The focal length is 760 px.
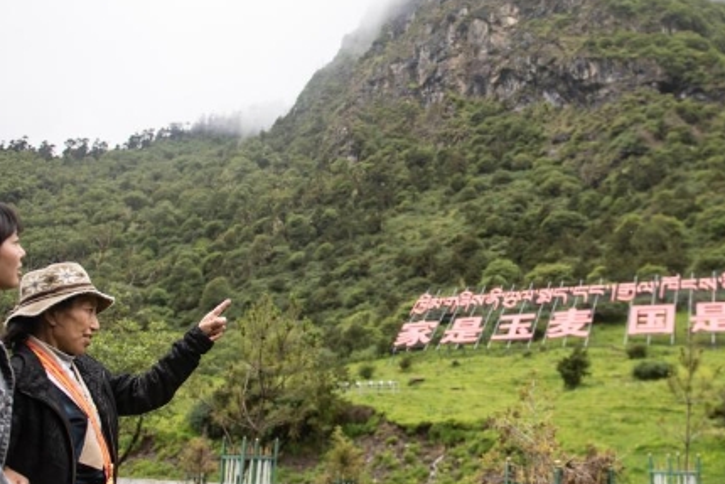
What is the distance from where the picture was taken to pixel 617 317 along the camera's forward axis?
4795cm

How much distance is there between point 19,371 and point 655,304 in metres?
46.7

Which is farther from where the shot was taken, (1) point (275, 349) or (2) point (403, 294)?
(2) point (403, 294)

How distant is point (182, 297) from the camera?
77.7 metres

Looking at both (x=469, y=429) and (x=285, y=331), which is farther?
(x=469, y=429)

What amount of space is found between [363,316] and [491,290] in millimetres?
10473

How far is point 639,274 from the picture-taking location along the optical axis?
53078mm

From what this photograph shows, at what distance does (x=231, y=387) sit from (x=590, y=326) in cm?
2774

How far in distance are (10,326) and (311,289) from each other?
73711 millimetres

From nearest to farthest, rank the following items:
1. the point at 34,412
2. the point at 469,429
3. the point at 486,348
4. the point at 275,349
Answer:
1. the point at 34,412
2. the point at 275,349
3. the point at 469,429
4. the point at 486,348

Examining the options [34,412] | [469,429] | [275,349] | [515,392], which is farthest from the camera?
[515,392]

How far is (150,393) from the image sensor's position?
3.98 m

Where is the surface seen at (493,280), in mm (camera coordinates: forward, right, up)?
(62338, 10877, -3236)

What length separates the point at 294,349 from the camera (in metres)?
21.4

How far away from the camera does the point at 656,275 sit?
5162 centimetres

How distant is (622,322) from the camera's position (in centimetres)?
4698

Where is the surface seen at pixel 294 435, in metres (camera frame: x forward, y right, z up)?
(29.02, -2.55, -7.33)

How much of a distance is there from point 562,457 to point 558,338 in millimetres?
38903

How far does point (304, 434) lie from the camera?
29.6 m

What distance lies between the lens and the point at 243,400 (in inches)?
834

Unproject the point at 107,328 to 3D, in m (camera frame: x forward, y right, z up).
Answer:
(20.65, -6.72, -2.27)

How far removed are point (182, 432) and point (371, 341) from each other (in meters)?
20.7

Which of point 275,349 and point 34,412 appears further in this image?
point 275,349
